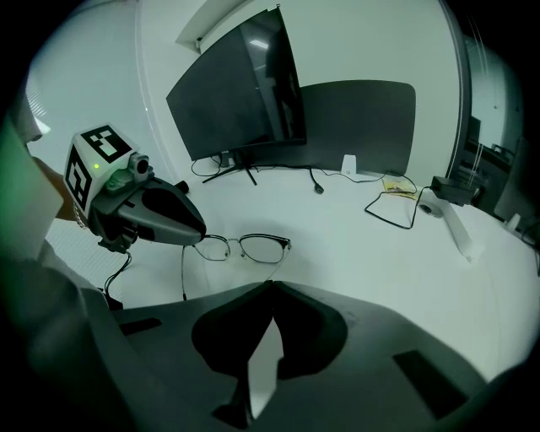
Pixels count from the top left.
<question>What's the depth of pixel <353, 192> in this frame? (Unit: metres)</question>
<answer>0.262m</answer>
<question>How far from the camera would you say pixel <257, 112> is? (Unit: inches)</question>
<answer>11.2in</answer>
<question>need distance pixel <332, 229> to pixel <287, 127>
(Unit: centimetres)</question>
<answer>26.8cm</answer>
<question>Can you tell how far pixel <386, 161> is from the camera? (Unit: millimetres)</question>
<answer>255mm</answer>
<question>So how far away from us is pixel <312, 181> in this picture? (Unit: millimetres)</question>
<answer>337mm</answer>
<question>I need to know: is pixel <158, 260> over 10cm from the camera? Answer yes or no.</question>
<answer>yes</answer>
